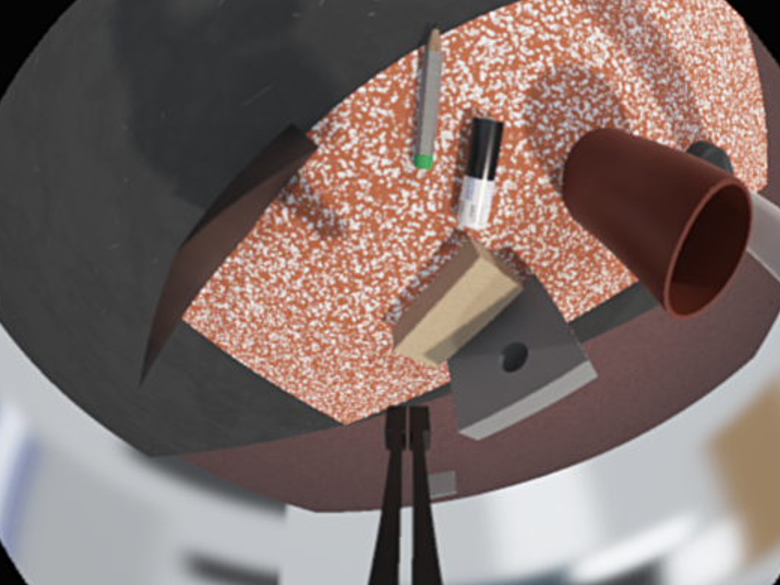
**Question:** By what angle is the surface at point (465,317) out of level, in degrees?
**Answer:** 0

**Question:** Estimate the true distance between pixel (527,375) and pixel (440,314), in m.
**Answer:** 0.070

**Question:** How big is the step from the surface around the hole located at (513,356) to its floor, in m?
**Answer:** 0.024

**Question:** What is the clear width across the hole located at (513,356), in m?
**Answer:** 0.023

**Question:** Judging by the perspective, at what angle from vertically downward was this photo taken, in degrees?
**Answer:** 36

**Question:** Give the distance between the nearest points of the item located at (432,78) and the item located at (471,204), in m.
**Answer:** 0.018

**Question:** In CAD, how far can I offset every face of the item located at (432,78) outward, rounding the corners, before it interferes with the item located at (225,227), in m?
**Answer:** 0.054

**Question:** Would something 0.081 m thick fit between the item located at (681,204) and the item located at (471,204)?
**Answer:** No.

